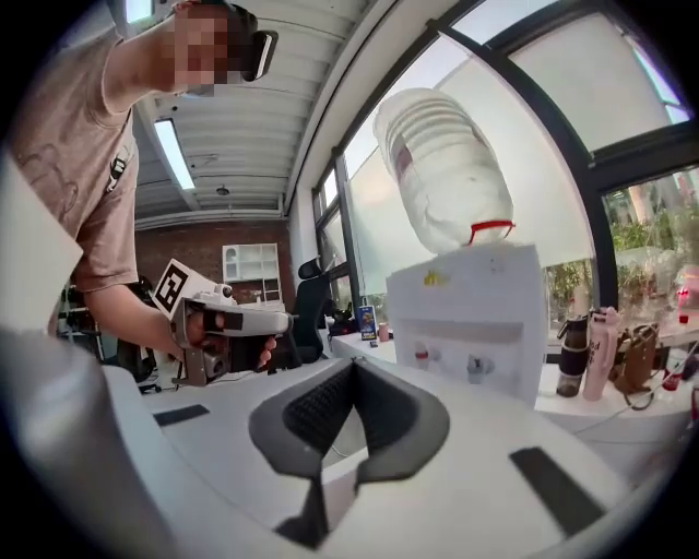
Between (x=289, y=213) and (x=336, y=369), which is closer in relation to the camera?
(x=336, y=369)

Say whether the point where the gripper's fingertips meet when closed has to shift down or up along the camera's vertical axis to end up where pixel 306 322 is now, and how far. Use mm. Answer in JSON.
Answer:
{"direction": "down", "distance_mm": 299}

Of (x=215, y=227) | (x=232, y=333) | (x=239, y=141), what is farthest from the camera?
(x=215, y=227)

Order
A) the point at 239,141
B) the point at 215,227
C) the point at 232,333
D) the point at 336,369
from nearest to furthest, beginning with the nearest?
the point at 336,369 < the point at 232,333 < the point at 239,141 < the point at 215,227

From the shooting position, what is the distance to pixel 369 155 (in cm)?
132.8

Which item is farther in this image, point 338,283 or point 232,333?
point 338,283

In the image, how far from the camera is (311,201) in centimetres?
252.5

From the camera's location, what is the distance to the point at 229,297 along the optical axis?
0.718ft

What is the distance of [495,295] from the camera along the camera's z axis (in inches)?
7.05

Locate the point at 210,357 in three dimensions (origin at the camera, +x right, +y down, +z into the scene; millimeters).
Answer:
(-176, 99, 154)

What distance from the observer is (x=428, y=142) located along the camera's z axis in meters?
0.270

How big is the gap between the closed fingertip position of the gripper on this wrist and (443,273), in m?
0.216

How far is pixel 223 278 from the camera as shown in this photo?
2.483 meters

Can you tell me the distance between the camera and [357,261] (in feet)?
5.422

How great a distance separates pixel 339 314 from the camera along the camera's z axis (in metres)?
1.875

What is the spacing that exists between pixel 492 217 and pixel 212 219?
390.0 centimetres

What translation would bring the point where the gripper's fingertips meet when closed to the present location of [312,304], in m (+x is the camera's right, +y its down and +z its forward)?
(-0.316, 0.160, 1.168)

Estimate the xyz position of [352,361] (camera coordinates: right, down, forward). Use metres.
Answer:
(-0.001, 0.057, 0.104)

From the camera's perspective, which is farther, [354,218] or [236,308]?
[354,218]

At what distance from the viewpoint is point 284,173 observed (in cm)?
239.6

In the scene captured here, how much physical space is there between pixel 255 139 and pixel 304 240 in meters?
1.580

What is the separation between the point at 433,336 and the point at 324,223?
2.308 metres

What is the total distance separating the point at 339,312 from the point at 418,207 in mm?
1693

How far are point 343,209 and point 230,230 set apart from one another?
255.5 centimetres

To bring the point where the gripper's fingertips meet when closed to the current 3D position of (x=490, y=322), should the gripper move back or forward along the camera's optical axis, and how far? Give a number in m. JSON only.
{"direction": "forward", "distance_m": 0.079}

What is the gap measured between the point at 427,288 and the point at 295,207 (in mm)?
2861

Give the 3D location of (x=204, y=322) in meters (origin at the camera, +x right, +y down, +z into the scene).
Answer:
(-0.181, 0.055, 0.157)
